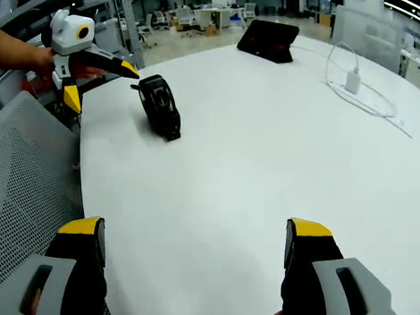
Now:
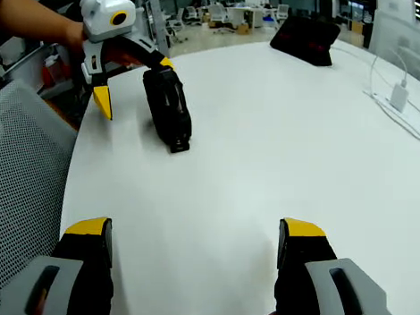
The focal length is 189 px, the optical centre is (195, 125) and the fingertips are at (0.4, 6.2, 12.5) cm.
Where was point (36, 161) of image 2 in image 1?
[48, 164]
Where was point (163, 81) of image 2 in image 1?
[158, 87]
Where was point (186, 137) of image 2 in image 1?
[177, 129]
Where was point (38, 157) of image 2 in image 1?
[50, 161]
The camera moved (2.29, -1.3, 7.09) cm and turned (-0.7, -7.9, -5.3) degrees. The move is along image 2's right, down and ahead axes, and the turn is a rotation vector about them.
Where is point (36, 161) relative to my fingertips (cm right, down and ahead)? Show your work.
Match in image 1: (48, 164)
Lens distortion: too large to triangulate
Depth by eye ~ 19.7 cm
Right of the camera ~ -22.9 cm
Down from the camera ~ 5.1 cm
From the fingertips = (right, down, depth) - fingertips = (-22.9, 5.1, 19.7) - (0.4, 6.2, 12.5) = (-23.3, -1.1, 7.2) cm
Would the fingertips close on that exact spot? no
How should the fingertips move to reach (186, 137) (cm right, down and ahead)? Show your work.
Match in image 1: (177, 129)
Lens distortion: small
With the camera's turn undone = (177, 129) rotated by (0.7, 7.9, 5.3) degrees = (203, 126)
Parallax in x = 203 - 186 = 17 px
Pixels from centre = 203 - 195 = 8 px
Depth = (focal length * move right - pixels from centre * move ahead) / parallax = (189 * 2.29 - 8 * 7.09) / 17 = (432.81 - 56.72) / 17 = 376.09 / 17 = 22.1 cm
Right of the camera = (x - centre x) * depth / focal length = (186 - 195) * 22.1 / 189 = -1.1 cm
Down from the camera = (y - centre y) * depth / focal length = (137 - 125) * 22.1 / 189 = 1.4 cm
From the fingertips = (right, down, depth) - fingertips = (-1.1, 1.4, 22.1) - (0.4, 6.2, 12.5) = (-1.5, -4.8, 9.6) cm
Would the fingertips close on that exact spot? no
